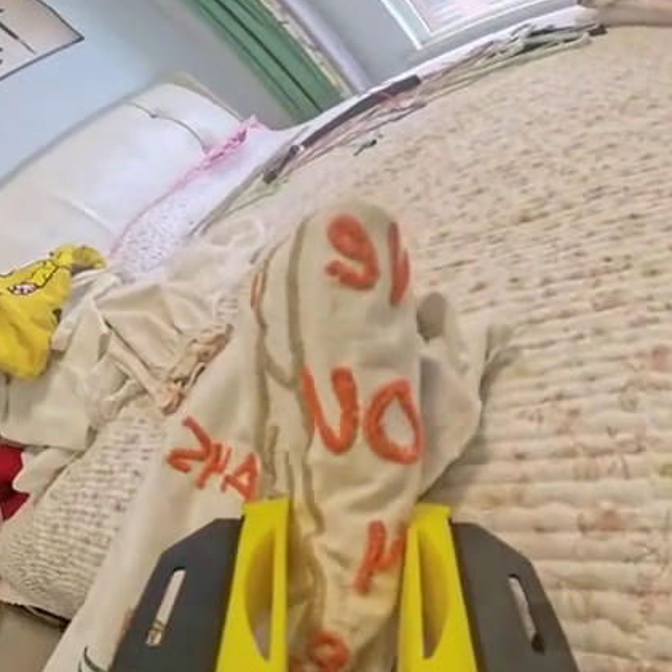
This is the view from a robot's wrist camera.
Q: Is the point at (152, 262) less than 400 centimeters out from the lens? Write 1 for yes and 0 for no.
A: 1
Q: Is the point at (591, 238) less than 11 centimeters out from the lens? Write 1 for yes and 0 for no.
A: 0
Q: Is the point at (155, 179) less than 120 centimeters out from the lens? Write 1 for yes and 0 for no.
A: 0
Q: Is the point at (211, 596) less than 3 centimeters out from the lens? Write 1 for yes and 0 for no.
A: 0
